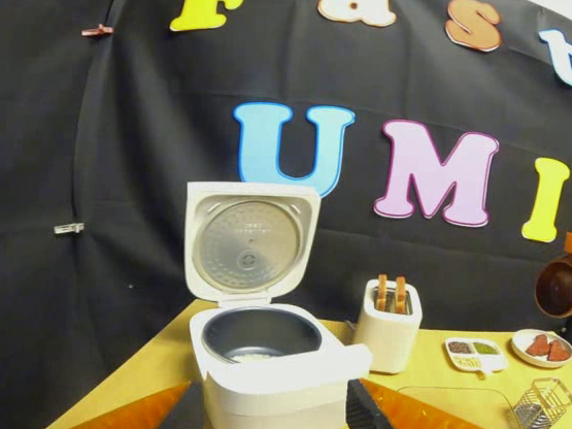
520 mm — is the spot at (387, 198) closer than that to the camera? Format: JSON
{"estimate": false}

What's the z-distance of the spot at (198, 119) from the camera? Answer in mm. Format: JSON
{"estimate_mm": 899}

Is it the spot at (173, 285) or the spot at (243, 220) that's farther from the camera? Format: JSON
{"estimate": "spot at (173, 285)"}

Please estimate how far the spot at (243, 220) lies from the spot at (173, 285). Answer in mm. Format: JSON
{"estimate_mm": 560}

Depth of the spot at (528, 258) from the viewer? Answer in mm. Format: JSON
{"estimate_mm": 849}

